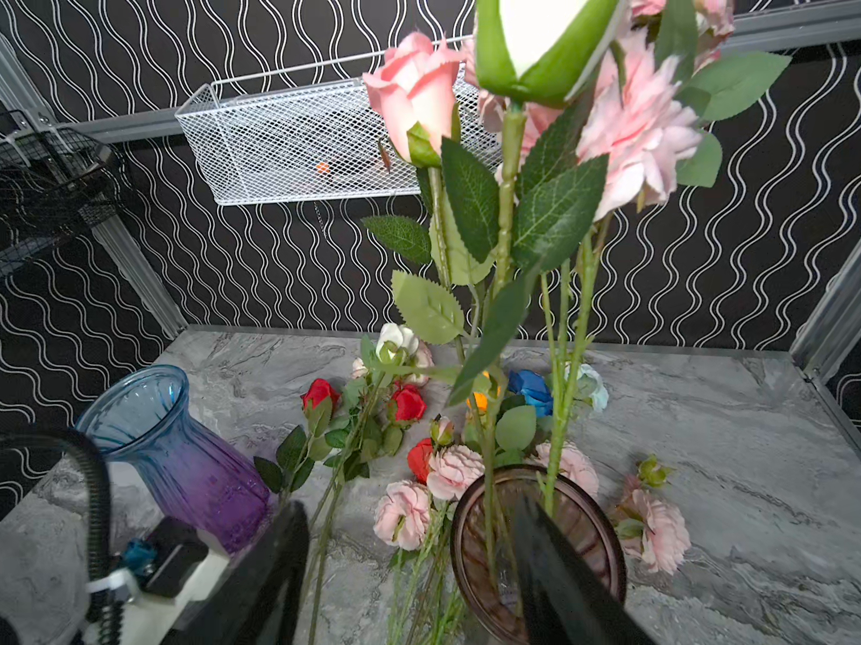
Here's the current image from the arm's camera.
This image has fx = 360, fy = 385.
Is the TCP nearer the brown vase or the red rose located at (419, 453)?
Answer:
brown vase
Which way in the onboard image, up or down, gets the tool pointing at the stem located at (516, 115)?
Answer:
up
Report fingertip-to-pink bloom located at (412, 86) range. [mm]
Answer:
176
What's the depth of the stem located at (516, 115) in this frame (mm)?
Answer:
120
Would a move to the left bring the gripper in line with the stem located at (516, 115)? True or false?
Answer:
False
